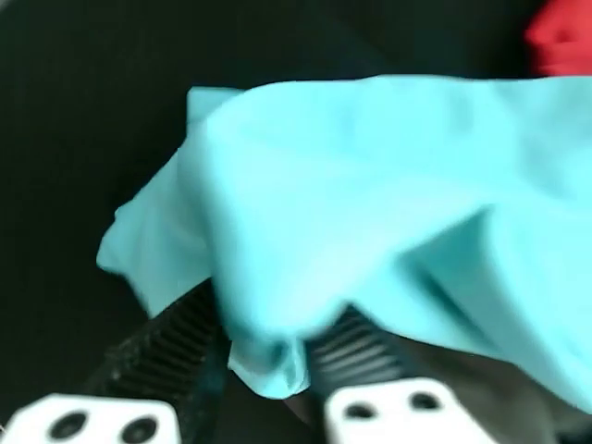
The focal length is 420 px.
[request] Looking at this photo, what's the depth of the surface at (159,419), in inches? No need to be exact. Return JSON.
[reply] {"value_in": 3}
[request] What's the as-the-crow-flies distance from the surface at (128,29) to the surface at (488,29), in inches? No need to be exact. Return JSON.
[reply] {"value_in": 7}
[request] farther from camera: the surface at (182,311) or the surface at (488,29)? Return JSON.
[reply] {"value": "surface at (488,29)"}
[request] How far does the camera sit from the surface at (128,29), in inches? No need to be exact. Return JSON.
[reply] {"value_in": 9}
